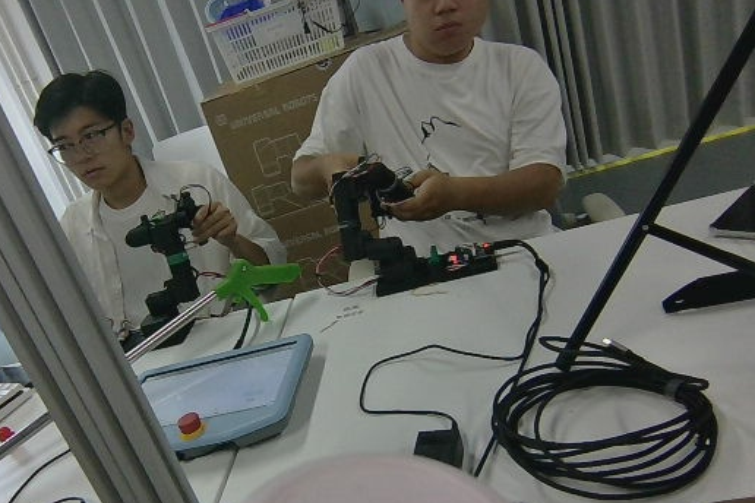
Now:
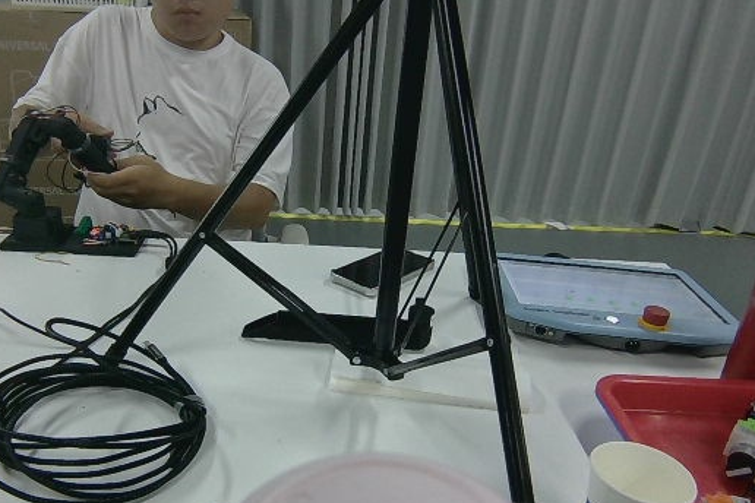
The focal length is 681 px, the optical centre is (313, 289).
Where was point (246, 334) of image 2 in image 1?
[669, 309]
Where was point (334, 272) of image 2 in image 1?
[713, 227]
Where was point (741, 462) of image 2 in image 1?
out of view
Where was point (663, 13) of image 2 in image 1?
out of view
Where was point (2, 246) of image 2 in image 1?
[378, 293]
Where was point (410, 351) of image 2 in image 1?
out of view
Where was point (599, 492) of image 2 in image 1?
out of view
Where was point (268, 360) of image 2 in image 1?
[713, 328]
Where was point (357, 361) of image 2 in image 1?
out of view
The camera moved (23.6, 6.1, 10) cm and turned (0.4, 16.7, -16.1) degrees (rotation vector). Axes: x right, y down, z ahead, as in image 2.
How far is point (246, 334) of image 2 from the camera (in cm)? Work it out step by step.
Match in image 1: (669, 309)
Lens distortion: small
Corrected for the turn = (669, 309) rotated by (-0.4, -16.7, 16.1) degrees = (429, 374)
Parallax in x = 429 - 246 = 183 px
Pixels from centre = 429 - 313 = 116 px
Depth = (focal length × move right - pixels from centre × move ahead) / parallax = (681 × 23.6 - 116 × 10) / 183 = (16071.6 - 1160) / 183 = 14911.6 / 183 = 81.5 cm
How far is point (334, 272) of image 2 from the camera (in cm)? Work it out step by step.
Match in image 1: (713, 227)
Lens distortion: small
Corrected for the turn = (713, 227) rotated by (-0.4, -16.7, 16.1) degrees = (482, 313)
Parallax in x = 482 - 334 = 148 px
Pixels from centre = 482 - 313 = 169 px
Depth = (focal length × move right - pixels from centre × move ahead) / parallax = (681 × 23.6 - 169 × 10) / 148 = (16071.6 - 1690) / 148 = 14381.6 / 148 = 97.2 cm
